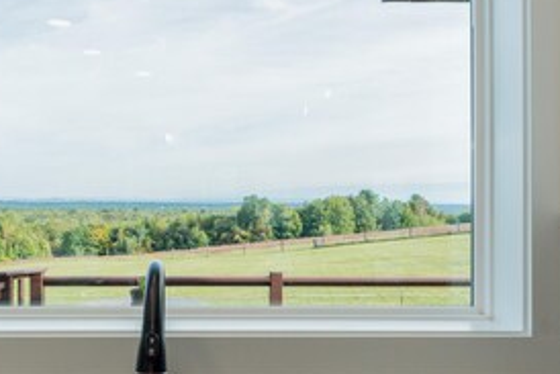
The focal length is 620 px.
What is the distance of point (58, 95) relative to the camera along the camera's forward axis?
149 cm

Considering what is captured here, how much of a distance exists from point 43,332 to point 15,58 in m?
0.68

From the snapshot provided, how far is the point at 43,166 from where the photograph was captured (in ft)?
4.89

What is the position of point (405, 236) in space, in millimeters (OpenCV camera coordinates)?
(310, 125, 1625)

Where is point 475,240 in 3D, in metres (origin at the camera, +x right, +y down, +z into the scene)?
(0.48, 0.13, 1.62)

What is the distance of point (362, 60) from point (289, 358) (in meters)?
0.76

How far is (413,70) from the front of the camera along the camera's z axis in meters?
1.62

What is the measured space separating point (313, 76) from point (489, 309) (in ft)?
2.36

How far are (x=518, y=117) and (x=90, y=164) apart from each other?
3.33ft

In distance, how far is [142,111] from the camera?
1527 millimetres

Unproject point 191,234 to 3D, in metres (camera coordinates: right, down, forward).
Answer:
(-0.23, 0.12, 1.56)

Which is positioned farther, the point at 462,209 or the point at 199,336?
the point at 462,209

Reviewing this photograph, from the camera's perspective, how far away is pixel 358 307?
1.59 metres

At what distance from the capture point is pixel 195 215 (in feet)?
5.11

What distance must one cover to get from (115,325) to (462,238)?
0.90 m

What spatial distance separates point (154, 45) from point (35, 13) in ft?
1.01

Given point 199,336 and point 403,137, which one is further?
point 403,137

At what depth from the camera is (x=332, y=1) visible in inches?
62.4

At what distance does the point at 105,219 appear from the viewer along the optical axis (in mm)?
1526

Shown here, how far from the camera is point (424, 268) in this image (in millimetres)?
1631
